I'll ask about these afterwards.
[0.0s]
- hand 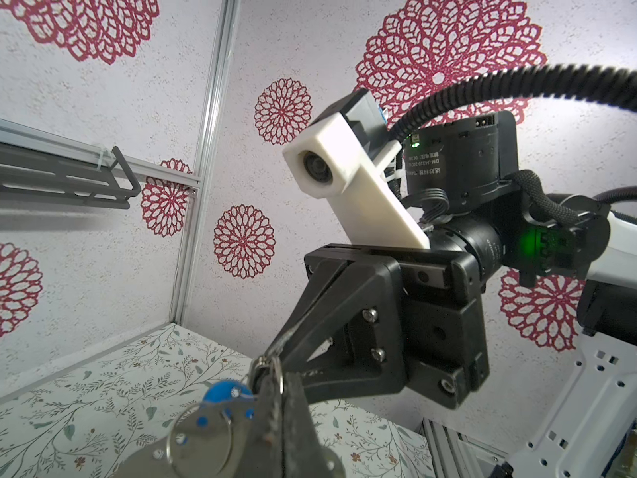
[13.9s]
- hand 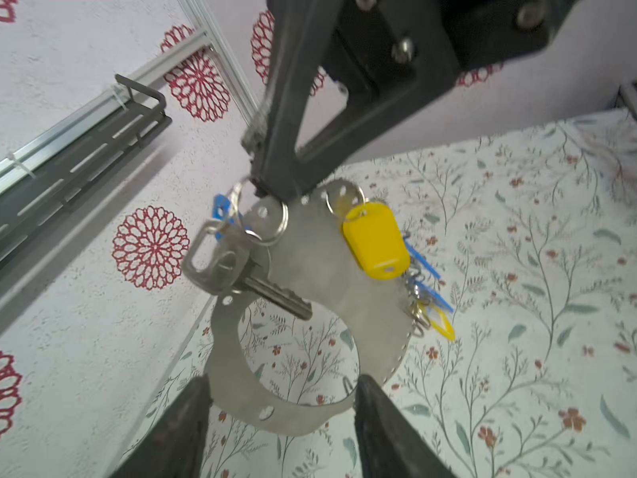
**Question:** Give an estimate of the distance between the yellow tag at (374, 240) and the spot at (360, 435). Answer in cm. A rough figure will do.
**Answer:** roughly 7 cm

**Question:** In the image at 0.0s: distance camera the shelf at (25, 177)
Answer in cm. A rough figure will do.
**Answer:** roughly 32 cm

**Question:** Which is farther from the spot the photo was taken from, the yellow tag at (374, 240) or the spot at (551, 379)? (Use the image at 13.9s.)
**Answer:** the spot at (551, 379)

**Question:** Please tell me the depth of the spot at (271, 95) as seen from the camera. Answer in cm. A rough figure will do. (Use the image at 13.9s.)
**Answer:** roughly 9 cm

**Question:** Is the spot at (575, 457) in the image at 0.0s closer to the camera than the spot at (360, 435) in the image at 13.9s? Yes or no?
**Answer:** no

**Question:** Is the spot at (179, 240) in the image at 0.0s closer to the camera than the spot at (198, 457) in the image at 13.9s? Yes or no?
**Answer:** no

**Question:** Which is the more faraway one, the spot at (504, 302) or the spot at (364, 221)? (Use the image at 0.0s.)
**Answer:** the spot at (504, 302)

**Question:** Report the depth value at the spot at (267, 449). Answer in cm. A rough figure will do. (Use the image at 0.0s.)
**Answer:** roughly 6 cm

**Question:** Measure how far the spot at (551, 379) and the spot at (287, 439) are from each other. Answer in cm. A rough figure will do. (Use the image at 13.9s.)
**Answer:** roughly 31 cm

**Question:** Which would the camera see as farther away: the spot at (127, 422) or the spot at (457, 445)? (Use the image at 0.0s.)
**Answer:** the spot at (457, 445)

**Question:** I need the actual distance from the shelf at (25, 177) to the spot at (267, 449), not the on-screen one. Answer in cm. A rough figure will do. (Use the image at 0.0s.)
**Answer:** roughly 49 cm

